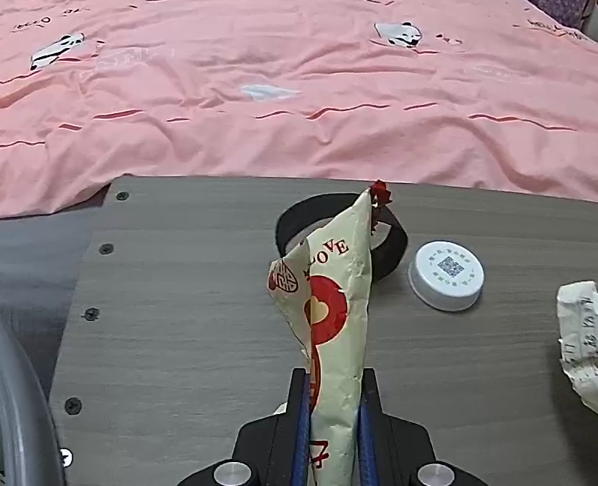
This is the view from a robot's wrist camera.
- 3D dist the point at (x=184, y=57) to the point at (x=536, y=247): 52 centimetres
- depth diff the point at (x=184, y=57) - the point at (x=443, y=135): 10 centimetres
- camera depth of the point at (x=276, y=346): 20 centimetres
